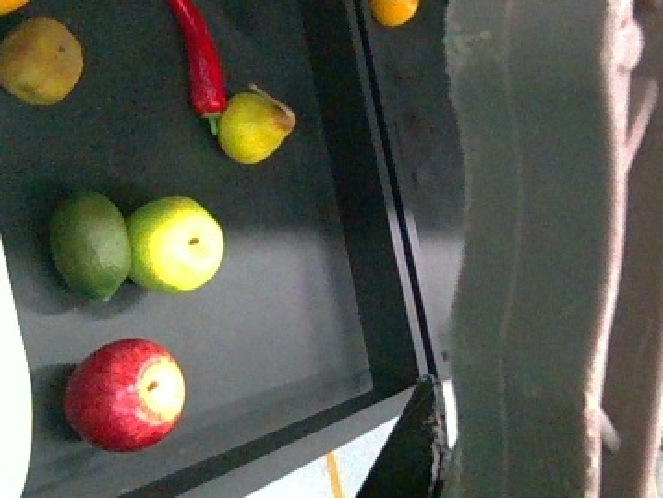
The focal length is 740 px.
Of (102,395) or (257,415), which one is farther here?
(257,415)

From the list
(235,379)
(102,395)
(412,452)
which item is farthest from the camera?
(235,379)

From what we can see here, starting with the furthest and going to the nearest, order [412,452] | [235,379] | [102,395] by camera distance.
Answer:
[235,379]
[102,395]
[412,452]

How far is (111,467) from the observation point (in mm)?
568

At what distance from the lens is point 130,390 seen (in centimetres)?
52.3

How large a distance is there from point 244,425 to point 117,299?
0.590 feet

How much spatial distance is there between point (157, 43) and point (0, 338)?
543mm

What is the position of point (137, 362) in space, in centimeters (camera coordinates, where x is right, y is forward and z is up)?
(-13.5, 53.4, -8.0)

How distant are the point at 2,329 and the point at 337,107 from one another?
0.759 metres

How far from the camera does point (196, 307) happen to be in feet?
2.244

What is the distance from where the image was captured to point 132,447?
1.749 ft

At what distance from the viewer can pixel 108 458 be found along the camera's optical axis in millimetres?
568

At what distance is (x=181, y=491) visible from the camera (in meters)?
0.559

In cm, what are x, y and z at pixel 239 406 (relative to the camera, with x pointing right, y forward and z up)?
(-8.5, 70.3, -14.8)

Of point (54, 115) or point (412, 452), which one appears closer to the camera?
point (412, 452)

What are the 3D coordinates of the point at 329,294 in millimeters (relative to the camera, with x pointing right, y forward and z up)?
(0, 880, -54)

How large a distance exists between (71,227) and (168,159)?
16.8cm

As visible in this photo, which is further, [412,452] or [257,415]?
[257,415]

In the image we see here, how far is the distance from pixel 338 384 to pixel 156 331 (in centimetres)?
28.2

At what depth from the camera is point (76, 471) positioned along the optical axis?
54.4cm

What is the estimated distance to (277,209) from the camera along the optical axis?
2.715ft

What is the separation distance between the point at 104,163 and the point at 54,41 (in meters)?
0.108

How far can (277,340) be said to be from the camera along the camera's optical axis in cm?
77.8
